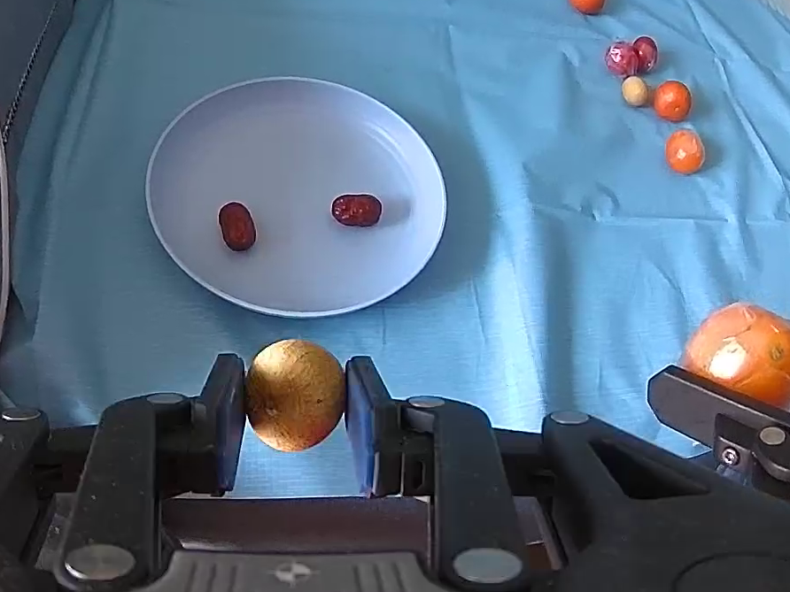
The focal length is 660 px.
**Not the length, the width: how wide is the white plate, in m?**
about 0.198 metres

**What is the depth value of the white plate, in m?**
about 0.470 metres

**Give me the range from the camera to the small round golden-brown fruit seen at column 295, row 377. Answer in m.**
about 0.140 metres

